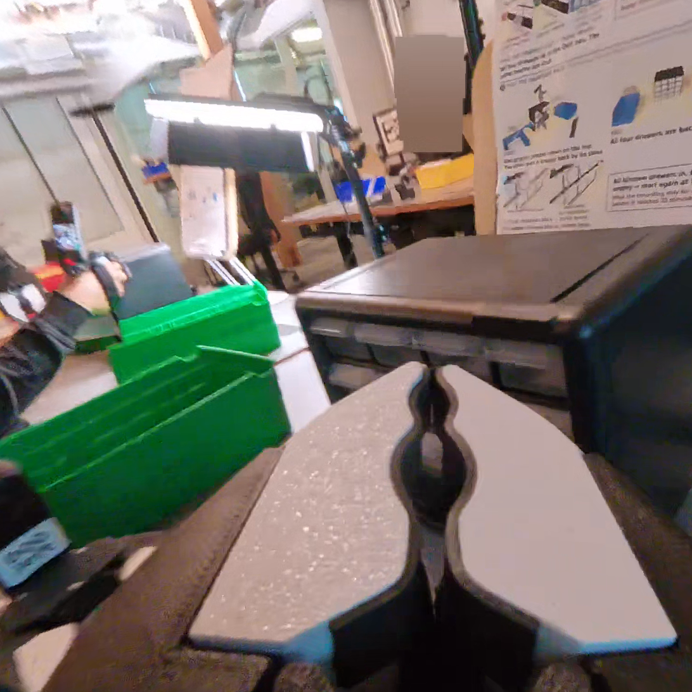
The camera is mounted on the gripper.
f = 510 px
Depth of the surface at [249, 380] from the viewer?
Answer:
25.0 inches
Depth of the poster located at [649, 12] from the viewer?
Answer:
16.3 inches
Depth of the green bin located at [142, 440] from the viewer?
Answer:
22.1 inches
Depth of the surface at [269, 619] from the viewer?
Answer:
2.6 inches
